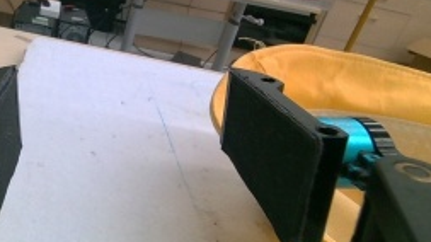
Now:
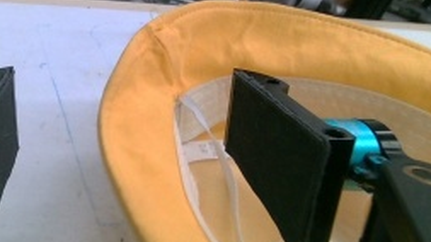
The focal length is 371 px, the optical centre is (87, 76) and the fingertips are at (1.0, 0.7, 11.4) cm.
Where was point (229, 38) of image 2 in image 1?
[321, 77]
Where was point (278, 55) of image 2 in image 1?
[369, 96]
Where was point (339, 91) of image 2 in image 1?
out of view
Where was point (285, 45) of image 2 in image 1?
[376, 89]
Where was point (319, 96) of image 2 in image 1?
[411, 136]
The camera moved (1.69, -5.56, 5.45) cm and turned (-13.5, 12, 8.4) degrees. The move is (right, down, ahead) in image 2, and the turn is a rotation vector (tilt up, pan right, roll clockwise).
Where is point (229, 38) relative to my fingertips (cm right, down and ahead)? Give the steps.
Match in image 1: (321, 77)
Lens distortion: small
With the camera's turn undone = (321, 77) rotated by (13.5, -12, -8.4) degrees = (222, -35)
Parallax in y = -35 - 38 = -73 px
Pixels from centre = -35 - 76 = -111 px
Depth = (focal length · move down - pixels from centre · move ahead) / parallax = (371 · (-5.56) - (-111) · 5.45) / (-73) = (-2062.76 - (-604.95)) / (-73) = -1457.81 / (-73) = 20.0 cm
Right of the camera = (x - centre x) · depth / focal length = (229 - 87) · 20.0 / 371 = 7.7 cm
Down from the camera = (y - centre y) · depth / focal length = (38 - 76) · 20.0 / 371 = -2.0 cm
Offset = (right, down, depth) - fingertips = (7.7, -2.0, 20.0) - (1.0, 0.7, 11.4) = (6.7, -2.7, 8.6) cm
Would the fingertips close on that exact spot? no
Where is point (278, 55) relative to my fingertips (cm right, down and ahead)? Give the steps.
Match in image 1: (369, 96)
Lens distortion: small
With the camera's turn undone = (369, 96) rotated by (13.5, -12, -8.4) degrees = (261, -22)
Parallax in y = -22 - 55 = -77 px
Pixels from centre = -22 - 76 = -98 px
Depth = (focal length · move down - pixels from centre · move ahead) / parallax = (371 · (-5.56) - (-98) · 5.45) / (-77) = (-2062.76 - (-534.1)) / (-77) = -1528.66 / (-77) = 19.9 cm
Right of the camera = (x - centre x) · depth / focal length = (278 - 87) · 19.9 / 371 = 10.2 cm
Down from the camera = (y - centre y) · depth / focal length = (55 - 76) · 19.9 / 371 = -1.1 cm
Offset = (right, down, depth) - fingertips = (10.2, -1.1, 19.9) - (1.0, 0.7, 11.4) = (9.2, -1.8, 8.5) cm
Would the fingertips close on that exact spot? no
